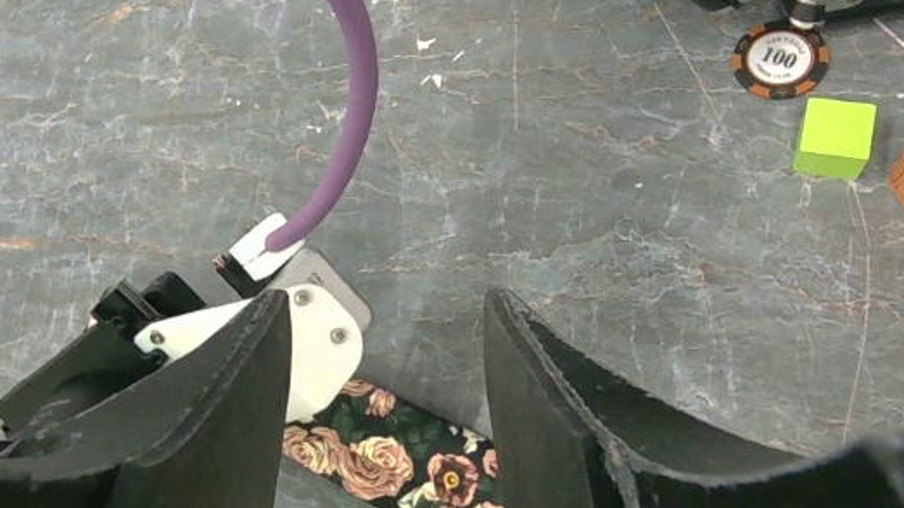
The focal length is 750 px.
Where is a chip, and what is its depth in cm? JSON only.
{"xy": [782, 54], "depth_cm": 34.1}
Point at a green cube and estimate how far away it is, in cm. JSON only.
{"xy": [837, 130], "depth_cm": 30.2}
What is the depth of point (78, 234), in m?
0.46
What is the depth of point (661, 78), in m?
0.36
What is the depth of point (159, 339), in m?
0.28
